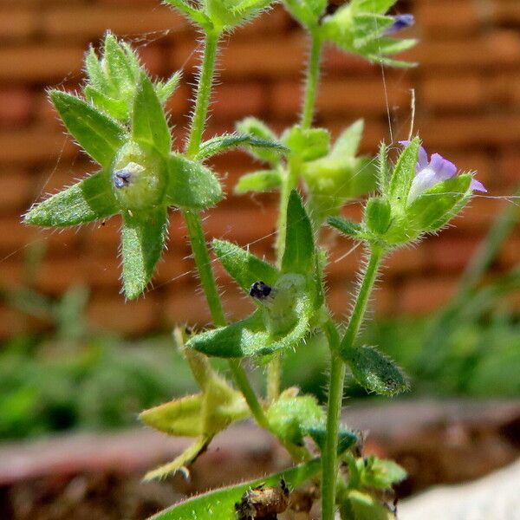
- How far back from the lens is the hairy leaf at x=234, y=496? Measure in centimetres. Answer in JSON.
- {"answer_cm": 14.1}
- How wide is the star-shaped sepal cluster at x=128, y=178, for grasping purposes? Measure in centimetres. Answer in JSON.
- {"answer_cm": 2.1}
- Range to the star-shaped sepal cluster at x=128, y=178? Measure in centimetres. Answer in JSON.
- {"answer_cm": 12.9}
- How far away from the viewer does the hairy stem at x=197, y=223 sit? Measure in centimetres. Answer in JSON.
- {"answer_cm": 13.3}
